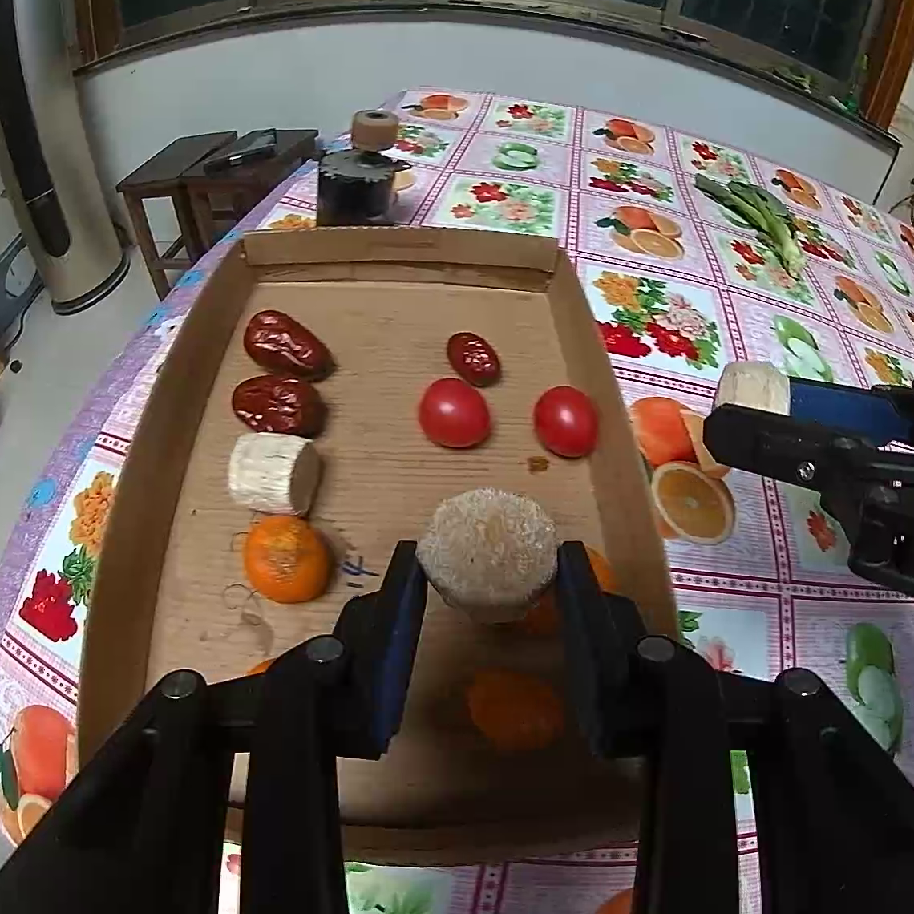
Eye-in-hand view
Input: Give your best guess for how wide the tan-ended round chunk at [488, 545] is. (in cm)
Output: The tan-ended round chunk at [488, 545]: about 3.0 centimetres.
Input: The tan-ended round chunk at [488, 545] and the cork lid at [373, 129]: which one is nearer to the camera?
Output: The tan-ended round chunk is closest.
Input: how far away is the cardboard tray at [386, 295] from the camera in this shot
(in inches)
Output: The cardboard tray at [386, 295] sits about 11.4 inches away.
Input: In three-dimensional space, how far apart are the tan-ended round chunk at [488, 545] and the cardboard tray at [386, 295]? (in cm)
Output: I get 22.0 centimetres.
